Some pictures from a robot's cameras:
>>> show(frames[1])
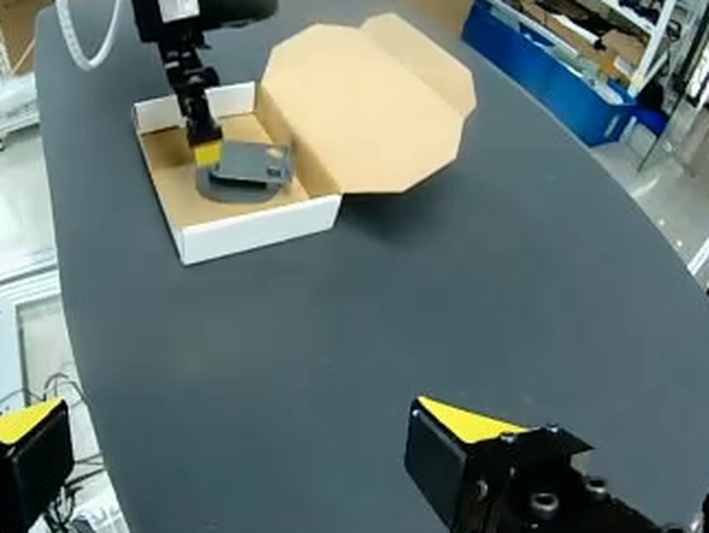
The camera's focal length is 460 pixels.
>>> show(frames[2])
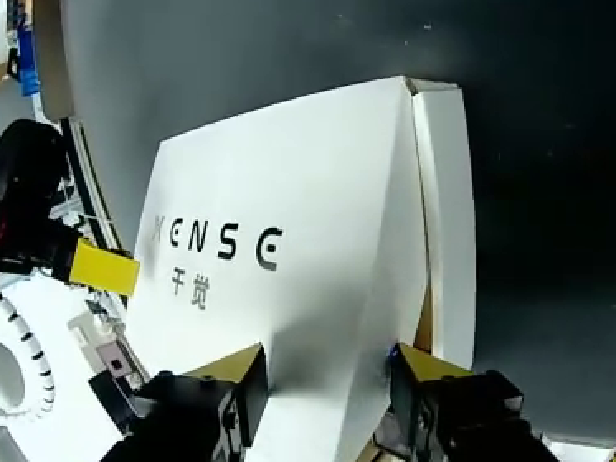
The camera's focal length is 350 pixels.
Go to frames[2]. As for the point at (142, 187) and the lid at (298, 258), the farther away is the point at (142, 187).
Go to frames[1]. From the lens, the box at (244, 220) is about 36.2 centimetres away.
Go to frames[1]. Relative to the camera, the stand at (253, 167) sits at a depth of 41.2 centimetres.
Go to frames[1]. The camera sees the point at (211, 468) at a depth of 27.3 centimetres.
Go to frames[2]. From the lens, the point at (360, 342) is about 10.0 centimetres away.
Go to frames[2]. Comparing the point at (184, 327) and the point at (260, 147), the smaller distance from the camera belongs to the point at (260, 147).
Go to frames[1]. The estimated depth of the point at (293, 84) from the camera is 47.0 centimetres.
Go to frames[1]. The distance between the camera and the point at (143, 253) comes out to 36.2 centimetres.
